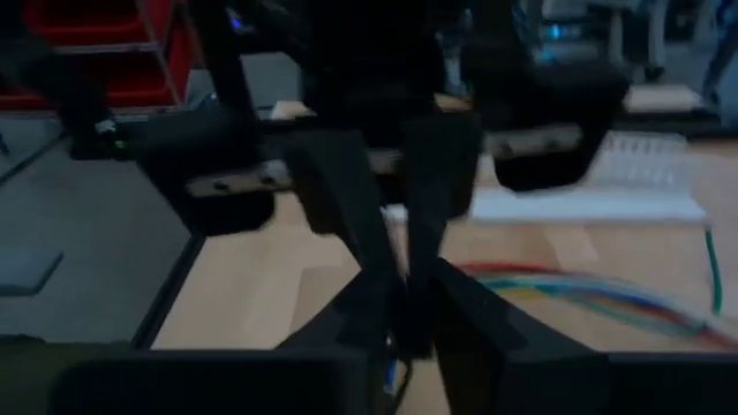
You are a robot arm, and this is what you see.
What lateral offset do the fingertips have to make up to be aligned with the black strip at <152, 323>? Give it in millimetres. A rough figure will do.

left by 211 millimeters

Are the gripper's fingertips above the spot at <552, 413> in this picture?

yes

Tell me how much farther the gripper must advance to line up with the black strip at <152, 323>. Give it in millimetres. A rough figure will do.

~184 millimeters

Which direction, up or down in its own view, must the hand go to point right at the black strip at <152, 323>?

down

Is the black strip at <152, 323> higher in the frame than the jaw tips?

no

